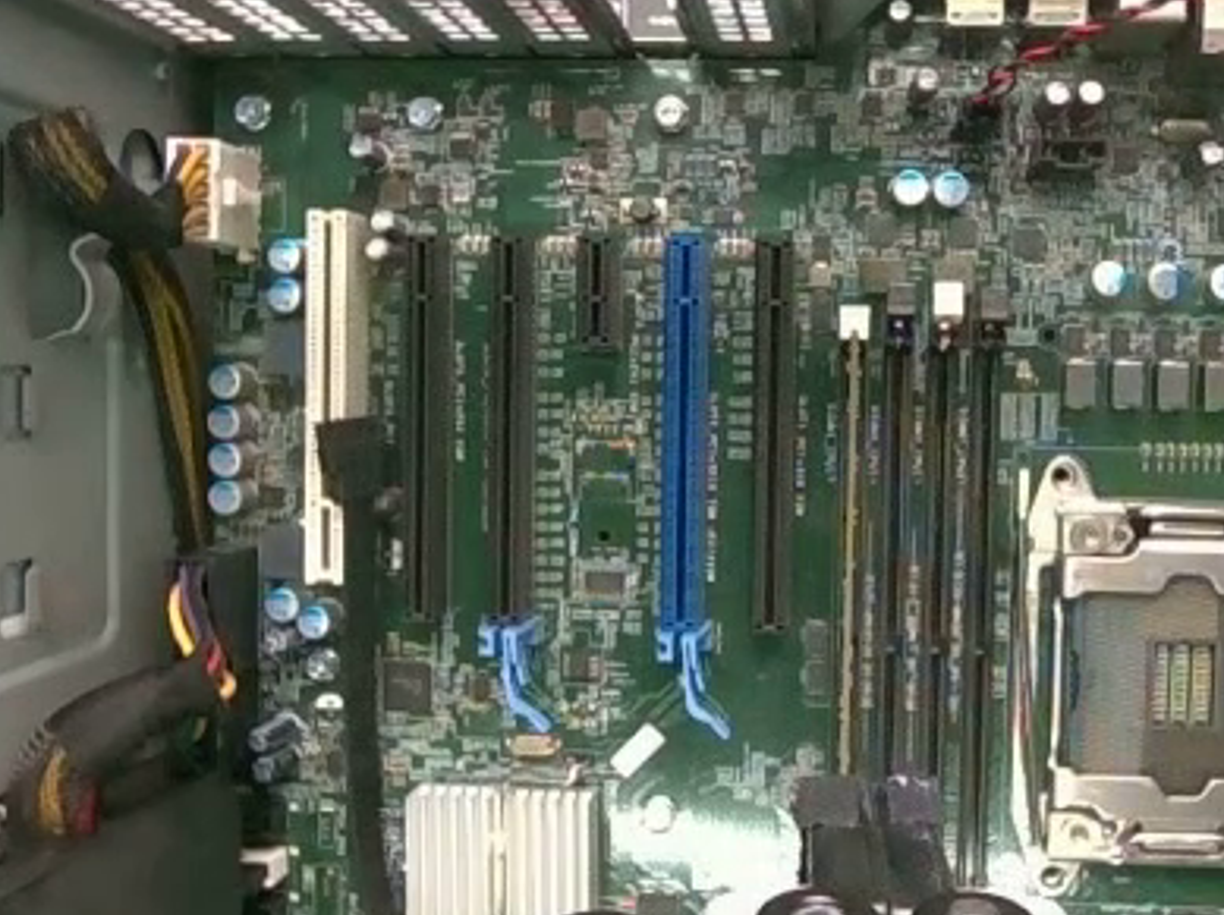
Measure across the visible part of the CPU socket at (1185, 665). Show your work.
True size ≈ 8.4 cm
Endpoints: (1180, 866), (1190, 504)
Apparent size = √((1190 - 1180)² + (866 - 504)²) = 362 px
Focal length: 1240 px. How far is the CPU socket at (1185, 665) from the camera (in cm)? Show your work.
Depth = focal length × true size / apparent size = 1240 × 8.4 / 362 = 28.8 cm
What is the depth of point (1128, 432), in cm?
28.5
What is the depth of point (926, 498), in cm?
28.7
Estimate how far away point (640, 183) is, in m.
0.290
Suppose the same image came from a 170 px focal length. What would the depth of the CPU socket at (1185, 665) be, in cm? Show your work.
Depth = focal length × true size / apparent size = 170 × 8.4 / 362 = 3.9 cm
